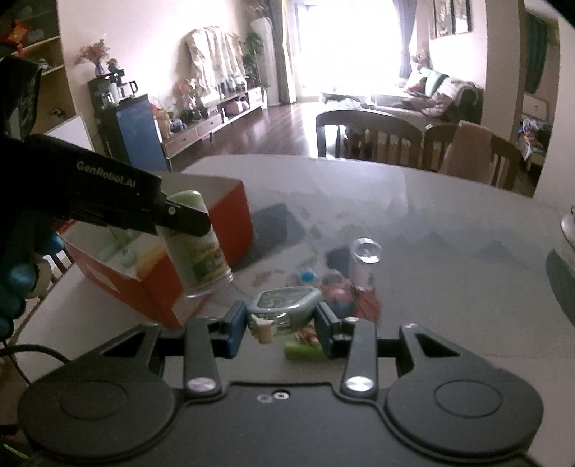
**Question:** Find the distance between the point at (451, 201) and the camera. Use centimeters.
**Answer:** Approximately 47.5 centimeters.

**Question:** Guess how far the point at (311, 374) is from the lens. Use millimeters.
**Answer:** 262 millimeters.

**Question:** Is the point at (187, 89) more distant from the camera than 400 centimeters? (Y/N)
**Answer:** N

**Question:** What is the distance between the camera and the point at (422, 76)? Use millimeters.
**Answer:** The point at (422, 76) sits about 2635 millimeters away.

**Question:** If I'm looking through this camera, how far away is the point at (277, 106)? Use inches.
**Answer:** Maybe 177.2 inches.

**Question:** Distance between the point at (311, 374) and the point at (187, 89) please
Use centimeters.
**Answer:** About 349.0 centimeters, straight-line.

